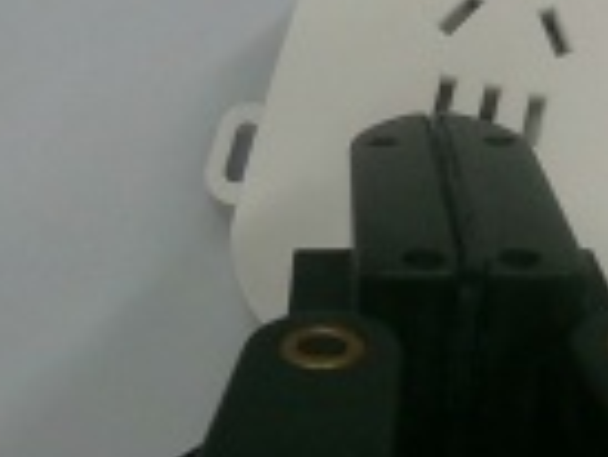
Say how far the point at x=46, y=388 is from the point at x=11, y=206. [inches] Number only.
1.3
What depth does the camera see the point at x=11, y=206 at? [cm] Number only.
17.1
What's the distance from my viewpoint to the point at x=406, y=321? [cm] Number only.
8.1
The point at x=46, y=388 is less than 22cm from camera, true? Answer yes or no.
yes
